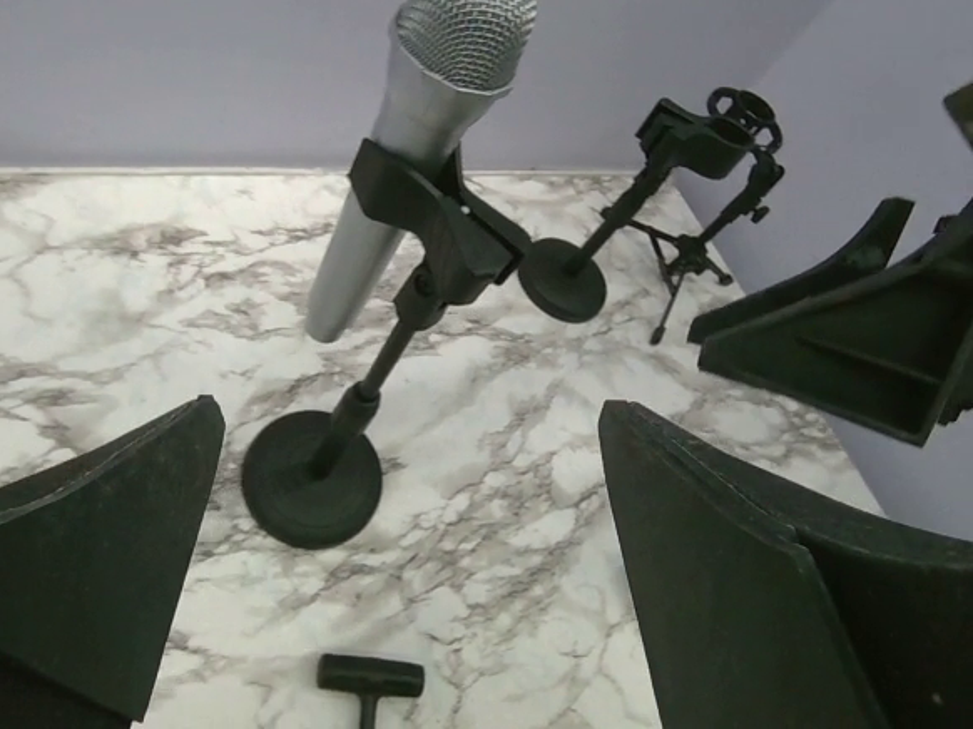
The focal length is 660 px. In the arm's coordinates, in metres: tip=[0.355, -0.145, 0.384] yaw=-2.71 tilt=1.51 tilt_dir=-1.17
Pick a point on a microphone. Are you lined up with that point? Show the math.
Microphone: at (462, 27)
Spot straight below the gripper: (227, 673)
Gap right in the image ≈ 0.005 m
Gap up in the image ≈ 0.136 m
Image right, in the arm's axes = (cos(yaw), sin(yaw)) = (cos(-2.71), sin(-2.71)) = (-0.908, -0.418)
Image up, in the arm's axes = (-sin(yaw), cos(yaw)) = (0.418, -0.908)
Move = gap right × image right + gap up × image up = 0.005 × (-0.908, -0.418) + 0.136 × (0.418, -0.908) = (0.052, -0.126) m
Goal = tip + move = (0.355, -0.145) + (0.052, -0.126) = (0.407, -0.271) m
Length of the move = √(0.052² + (-0.126)²) = 0.136 m
Lined up (within 0.02 m)? 0.136 ≥ 0.02, so no
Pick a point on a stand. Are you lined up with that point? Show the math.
Stand: at (310, 470)
Spot straight below the gripper: (227, 673)
Gap right in the image ≈ 0.033 m
Gap up in the image ≈ 0.139 m
Image right, in the arm's axes = (cos(yaw), sin(yaw)) = (cos(-2.71), sin(-2.71)) = (-0.908, -0.418)
Image up, in the arm's axes = (-sin(yaw), cos(yaw)) = (0.418, -0.908)
Move = gap right × image right + gap up × image up = 0.033 × (-0.908, -0.418) + 0.139 × (0.418, -0.908) = (0.028, -0.140) m
Goal = tip + move = (0.355, -0.145) + (0.028, -0.140) = (0.383, -0.285) m
Length of the move = √(0.028² + (-0.140)²) = 0.143 m
Lined up (within 0.02 m)? 0.143 ≥ 0.02, so no
